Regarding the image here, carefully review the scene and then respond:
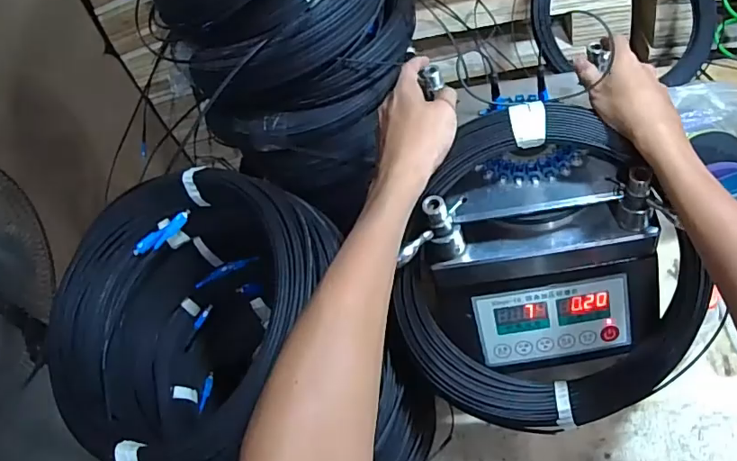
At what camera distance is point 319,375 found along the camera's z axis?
323 mm

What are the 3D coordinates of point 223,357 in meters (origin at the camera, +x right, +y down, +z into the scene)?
(-0.191, 0.161, 0.680)

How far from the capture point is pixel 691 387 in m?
0.565

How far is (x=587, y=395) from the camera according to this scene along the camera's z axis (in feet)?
1.629

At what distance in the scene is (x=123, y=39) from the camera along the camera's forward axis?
3.309ft

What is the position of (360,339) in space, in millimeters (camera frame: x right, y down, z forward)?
(-7, 70, 354)

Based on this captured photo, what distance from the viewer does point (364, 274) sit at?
378 millimetres

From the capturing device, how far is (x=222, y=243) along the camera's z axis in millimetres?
613

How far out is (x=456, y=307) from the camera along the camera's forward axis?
53.5 cm

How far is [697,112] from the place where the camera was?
62.5 centimetres

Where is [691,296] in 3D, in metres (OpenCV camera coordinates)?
(0.290, 0.068, 0.440)

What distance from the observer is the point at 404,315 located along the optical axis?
503mm
